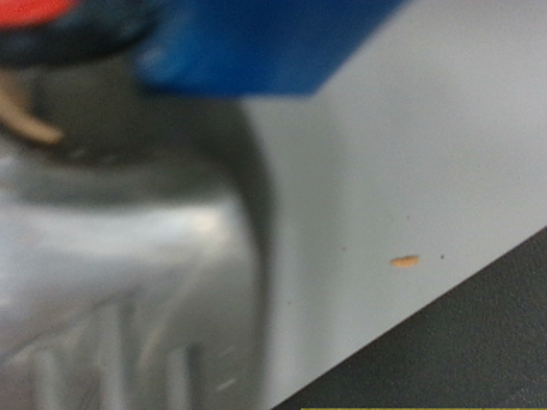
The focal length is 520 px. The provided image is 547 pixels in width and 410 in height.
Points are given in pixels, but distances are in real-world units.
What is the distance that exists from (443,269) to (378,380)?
20.0 cm

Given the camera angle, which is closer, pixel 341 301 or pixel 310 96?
pixel 310 96

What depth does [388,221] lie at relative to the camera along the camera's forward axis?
0.109m

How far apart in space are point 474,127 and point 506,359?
0.208m

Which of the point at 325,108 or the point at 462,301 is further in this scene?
the point at 462,301

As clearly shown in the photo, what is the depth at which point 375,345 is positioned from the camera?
1.040ft

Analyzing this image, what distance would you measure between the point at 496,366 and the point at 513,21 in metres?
0.223

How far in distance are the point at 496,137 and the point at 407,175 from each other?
19mm

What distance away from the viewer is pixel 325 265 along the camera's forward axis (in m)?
0.111

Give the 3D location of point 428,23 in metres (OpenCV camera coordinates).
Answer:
(0.025, -0.030, 0.089)

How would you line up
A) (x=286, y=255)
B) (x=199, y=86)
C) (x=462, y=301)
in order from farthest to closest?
(x=462, y=301)
(x=286, y=255)
(x=199, y=86)

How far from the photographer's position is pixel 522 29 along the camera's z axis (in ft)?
0.311

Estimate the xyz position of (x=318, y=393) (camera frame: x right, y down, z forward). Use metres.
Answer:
(0.022, 0.114, 0.314)

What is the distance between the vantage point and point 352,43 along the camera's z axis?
0.086 meters

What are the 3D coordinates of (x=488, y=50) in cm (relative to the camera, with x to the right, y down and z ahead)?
(3.7, -2.7, 9.5)

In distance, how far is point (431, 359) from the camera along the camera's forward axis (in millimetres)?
292

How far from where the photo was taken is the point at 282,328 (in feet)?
0.383

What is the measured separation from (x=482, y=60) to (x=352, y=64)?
0.025 m

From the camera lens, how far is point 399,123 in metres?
0.098

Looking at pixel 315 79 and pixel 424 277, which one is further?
pixel 424 277

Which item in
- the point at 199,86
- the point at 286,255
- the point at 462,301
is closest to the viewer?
the point at 199,86

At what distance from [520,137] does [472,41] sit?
2.5 cm

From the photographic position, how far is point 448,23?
0.090 m
